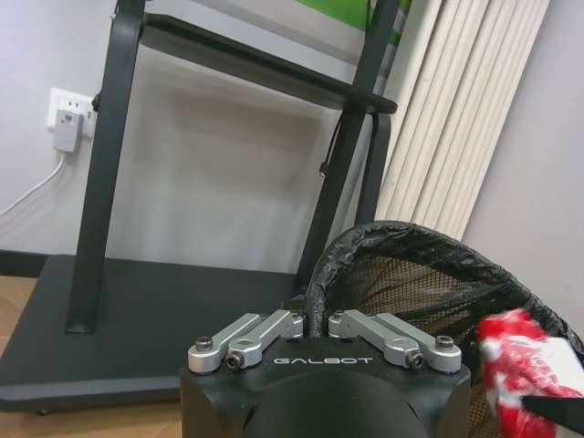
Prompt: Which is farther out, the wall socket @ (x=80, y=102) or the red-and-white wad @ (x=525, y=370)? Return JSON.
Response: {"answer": "wall socket"}

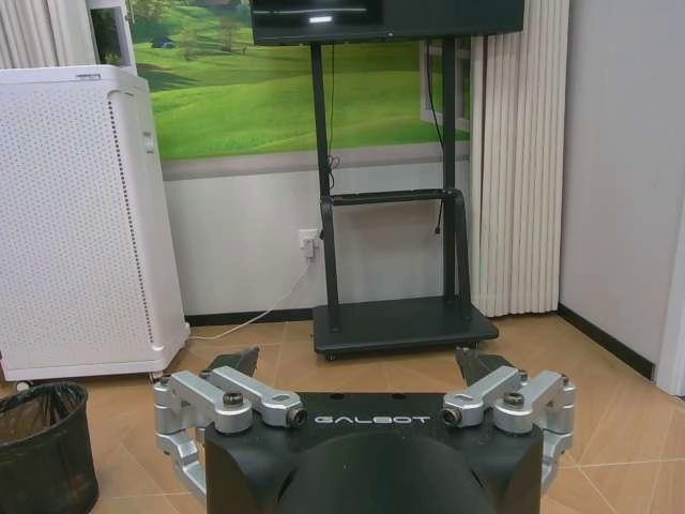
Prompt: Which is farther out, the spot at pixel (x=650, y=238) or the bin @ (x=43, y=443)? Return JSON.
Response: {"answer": "spot at pixel (x=650, y=238)"}

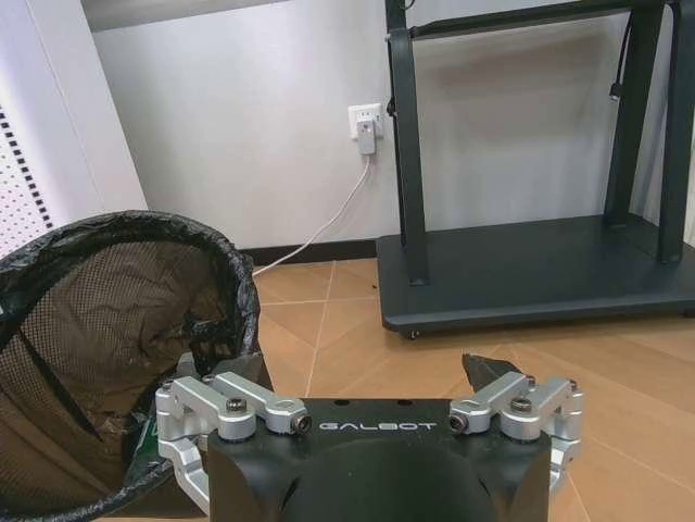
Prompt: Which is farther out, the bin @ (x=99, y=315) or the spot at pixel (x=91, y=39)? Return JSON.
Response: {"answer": "spot at pixel (x=91, y=39)"}

